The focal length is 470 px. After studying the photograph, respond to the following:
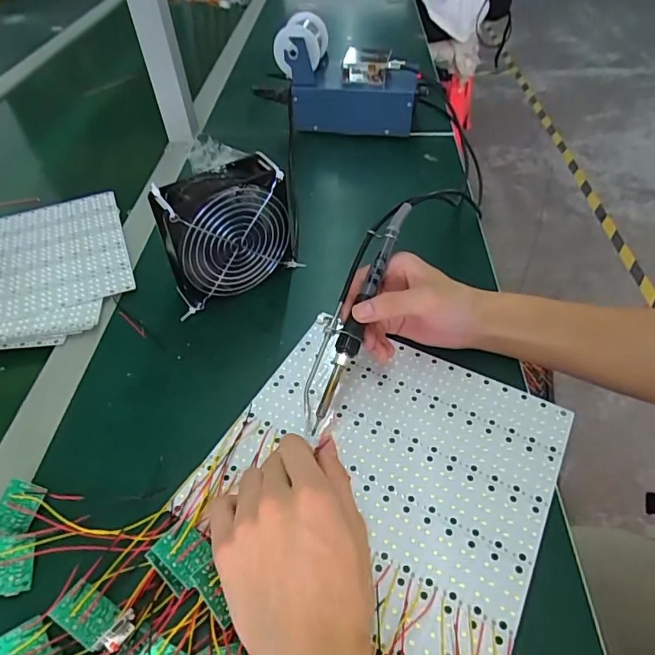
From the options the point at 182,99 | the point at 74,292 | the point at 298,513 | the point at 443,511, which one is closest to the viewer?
the point at 298,513

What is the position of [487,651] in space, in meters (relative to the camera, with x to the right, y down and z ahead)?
(0.095, 0.193, 0.275)

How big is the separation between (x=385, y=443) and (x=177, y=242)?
248 mm

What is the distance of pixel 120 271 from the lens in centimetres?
50.4

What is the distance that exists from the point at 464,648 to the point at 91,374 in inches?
14.03

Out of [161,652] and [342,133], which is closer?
[161,652]

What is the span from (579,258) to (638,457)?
2.856 ft

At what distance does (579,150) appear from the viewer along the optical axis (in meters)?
2.470

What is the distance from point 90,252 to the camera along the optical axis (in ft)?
1.749

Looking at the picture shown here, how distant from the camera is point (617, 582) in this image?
434 mm

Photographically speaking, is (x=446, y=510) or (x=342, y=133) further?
(x=342, y=133)

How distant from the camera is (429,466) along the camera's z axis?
0.356m

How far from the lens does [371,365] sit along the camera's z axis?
16.49 inches

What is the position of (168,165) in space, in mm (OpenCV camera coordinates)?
(-245, -248, 716)

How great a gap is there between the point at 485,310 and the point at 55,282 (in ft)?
1.441

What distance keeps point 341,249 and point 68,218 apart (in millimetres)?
353

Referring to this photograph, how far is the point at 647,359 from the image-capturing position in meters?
0.393

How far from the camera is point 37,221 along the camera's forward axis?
1.929 feet

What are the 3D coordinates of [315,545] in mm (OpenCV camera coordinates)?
(-7, 118, 249)

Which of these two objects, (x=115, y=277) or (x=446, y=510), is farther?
(x=115, y=277)

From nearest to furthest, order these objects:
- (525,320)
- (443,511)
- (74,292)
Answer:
(443,511) → (525,320) → (74,292)

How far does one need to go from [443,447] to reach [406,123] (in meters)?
0.522

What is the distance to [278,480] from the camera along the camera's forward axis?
0.924ft
